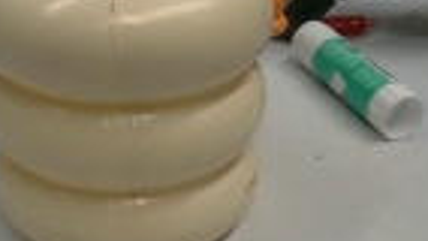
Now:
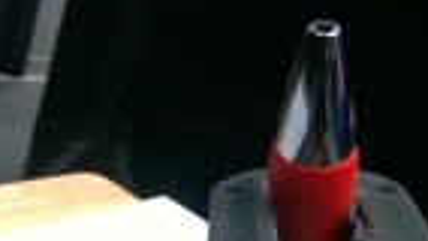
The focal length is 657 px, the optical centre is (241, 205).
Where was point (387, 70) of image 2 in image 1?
out of view
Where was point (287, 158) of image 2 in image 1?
moved
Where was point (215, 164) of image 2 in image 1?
out of view
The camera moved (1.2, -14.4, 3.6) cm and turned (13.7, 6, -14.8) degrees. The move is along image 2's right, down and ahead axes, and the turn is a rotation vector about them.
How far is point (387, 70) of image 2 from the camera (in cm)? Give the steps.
In image 1: out of view, so can't triangulate
Depth ~ 123.2 cm
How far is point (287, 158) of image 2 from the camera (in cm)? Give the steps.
In image 1: it moved, so can't triangulate
Depth ~ 9.2 cm
